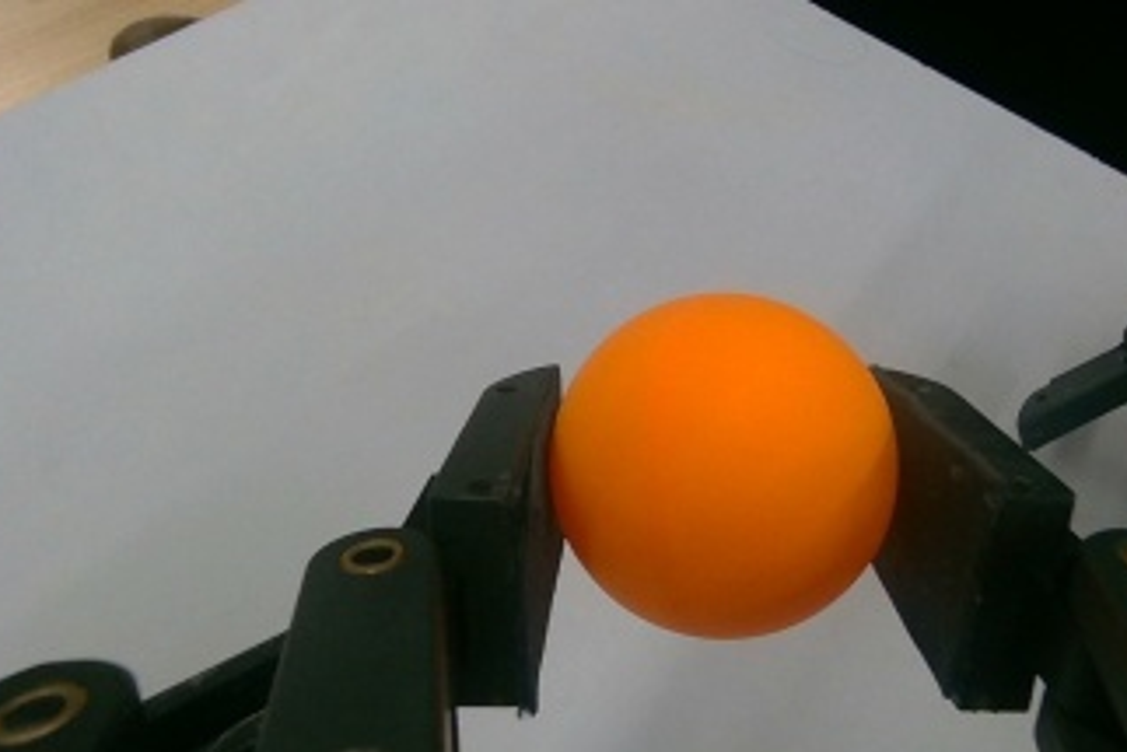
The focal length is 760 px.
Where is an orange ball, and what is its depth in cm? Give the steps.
Position in the image: (722, 438)
Edge pixels: (551, 465), (894, 465)
Size in the image = 894 - 551 = 343 px
Actual size ≈ 4.0 cm
Depth = focal length · actual size / size in the image = 760 · 4.0 / 343 = 8.9 cm
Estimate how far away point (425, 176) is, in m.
0.296
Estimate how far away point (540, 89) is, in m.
0.333
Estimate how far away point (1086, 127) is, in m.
0.447
